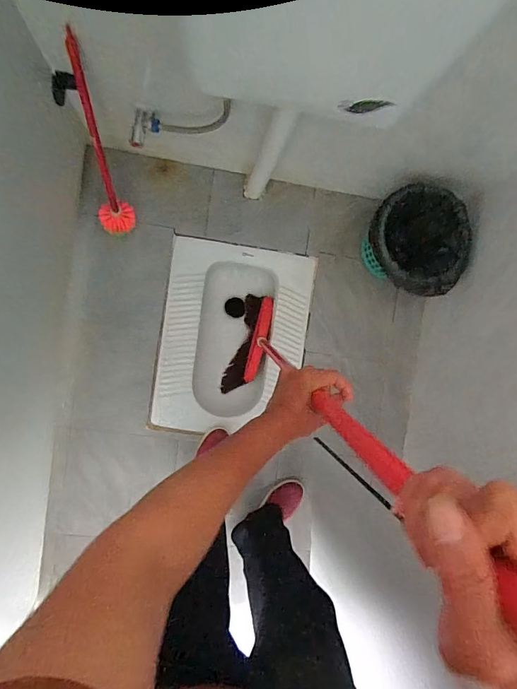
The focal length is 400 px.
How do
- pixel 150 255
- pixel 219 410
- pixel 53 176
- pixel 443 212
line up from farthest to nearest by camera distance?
pixel 219 410, pixel 150 255, pixel 443 212, pixel 53 176

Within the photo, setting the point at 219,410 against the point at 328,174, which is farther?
the point at 219,410

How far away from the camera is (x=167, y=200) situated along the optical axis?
1186 millimetres

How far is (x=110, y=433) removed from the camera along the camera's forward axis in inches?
46.38

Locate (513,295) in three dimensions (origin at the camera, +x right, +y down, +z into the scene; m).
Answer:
(0.586, -0.114, 0.915)

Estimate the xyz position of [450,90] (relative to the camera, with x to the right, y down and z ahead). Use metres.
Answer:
(0.451, -0.597, 0.936)

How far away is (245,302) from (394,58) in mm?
787

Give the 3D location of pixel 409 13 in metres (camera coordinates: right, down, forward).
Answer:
(0.336, -0.739, 0.886)

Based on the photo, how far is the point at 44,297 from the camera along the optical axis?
1043 millimetres

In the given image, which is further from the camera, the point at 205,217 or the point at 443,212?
the point at 205,217

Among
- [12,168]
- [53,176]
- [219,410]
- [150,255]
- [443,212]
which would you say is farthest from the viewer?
[219,410]

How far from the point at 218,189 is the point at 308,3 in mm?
487

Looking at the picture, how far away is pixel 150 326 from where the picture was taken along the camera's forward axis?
1.20 meters

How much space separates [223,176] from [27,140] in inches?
20.10

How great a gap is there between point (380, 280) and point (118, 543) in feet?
3.72

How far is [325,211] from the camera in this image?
3.990ft

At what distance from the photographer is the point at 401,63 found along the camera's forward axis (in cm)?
95.3

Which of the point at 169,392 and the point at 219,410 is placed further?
the point at 219,410

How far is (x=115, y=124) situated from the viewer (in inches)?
40.66

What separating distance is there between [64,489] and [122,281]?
24.35 inches

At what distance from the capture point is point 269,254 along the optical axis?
125.2cm

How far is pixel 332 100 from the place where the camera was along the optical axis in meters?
1.05

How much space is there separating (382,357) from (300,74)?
0.83 metres
